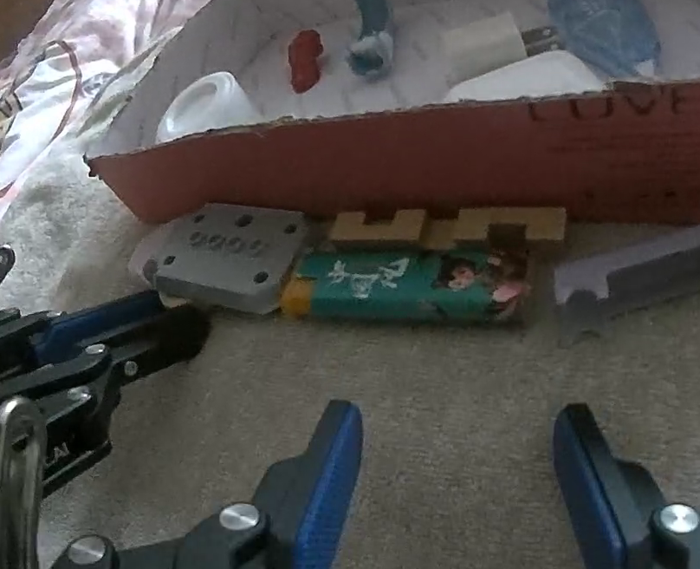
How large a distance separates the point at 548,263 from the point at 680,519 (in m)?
0.09

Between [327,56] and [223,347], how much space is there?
0.576 ft

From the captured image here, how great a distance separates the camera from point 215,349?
18.8cm

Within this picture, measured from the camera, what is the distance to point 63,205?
12.34 inches

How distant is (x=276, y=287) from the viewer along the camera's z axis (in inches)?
7.08

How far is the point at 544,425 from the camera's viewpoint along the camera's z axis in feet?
0.40

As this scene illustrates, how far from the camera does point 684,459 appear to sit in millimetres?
99

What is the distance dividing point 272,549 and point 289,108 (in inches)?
8.80

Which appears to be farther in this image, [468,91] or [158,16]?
[158,16]

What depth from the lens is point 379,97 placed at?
227 millimetres

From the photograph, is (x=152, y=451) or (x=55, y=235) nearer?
(x=152, y=451)

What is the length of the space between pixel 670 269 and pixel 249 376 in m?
0.13

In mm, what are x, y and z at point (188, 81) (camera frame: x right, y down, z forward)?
(-98, -116, 284)

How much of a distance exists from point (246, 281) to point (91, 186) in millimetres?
205

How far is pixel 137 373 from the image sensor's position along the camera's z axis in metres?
0.16

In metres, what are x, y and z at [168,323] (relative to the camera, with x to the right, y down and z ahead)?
(-0.064, 0.013, 0.179)

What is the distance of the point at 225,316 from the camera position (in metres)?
0.19

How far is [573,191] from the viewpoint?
0.14m

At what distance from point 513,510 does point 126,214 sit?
255 millimetres

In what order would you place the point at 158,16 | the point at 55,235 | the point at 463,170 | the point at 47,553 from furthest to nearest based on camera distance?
the point at 158,16, the point at 55,235, the point at 47,553, the point at 463,170

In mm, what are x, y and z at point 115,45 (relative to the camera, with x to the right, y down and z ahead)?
(-298, -281, 555)

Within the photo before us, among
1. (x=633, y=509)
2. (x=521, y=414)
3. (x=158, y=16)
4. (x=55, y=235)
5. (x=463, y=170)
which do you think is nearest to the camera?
(x=633, y=509)

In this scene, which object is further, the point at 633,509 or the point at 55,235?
the point at 55,235
